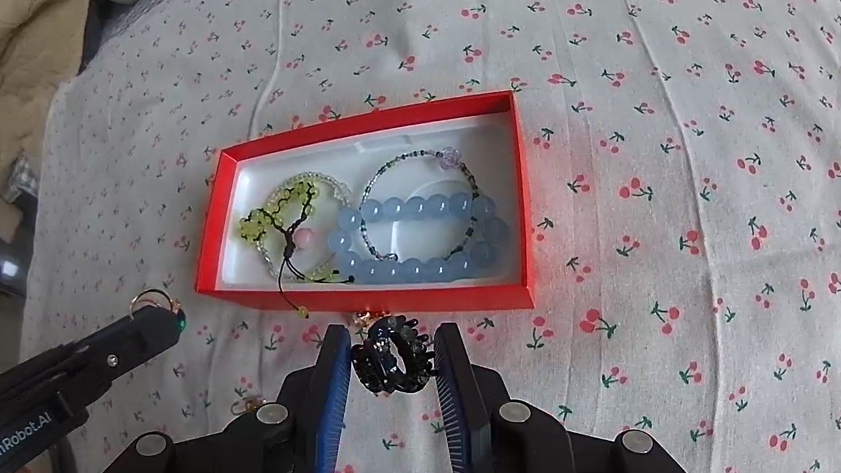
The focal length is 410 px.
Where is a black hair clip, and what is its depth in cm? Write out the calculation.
Location: (375, 362)
Edge pixels: (390, 316), (393, 392)
Apparent size = sqrt((393 - 390)**2 + (392 - 316)**2) = 76 px
Real size ~ 2.3 cm
Depth = focal length * real size / apparent size = 410 * 2.3 / 76 = 12.4 cm
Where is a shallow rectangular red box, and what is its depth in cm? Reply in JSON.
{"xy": [342, 297], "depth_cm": 18.8}
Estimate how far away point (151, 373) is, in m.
0.258
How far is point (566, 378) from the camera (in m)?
0.169
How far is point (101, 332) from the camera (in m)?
0.144
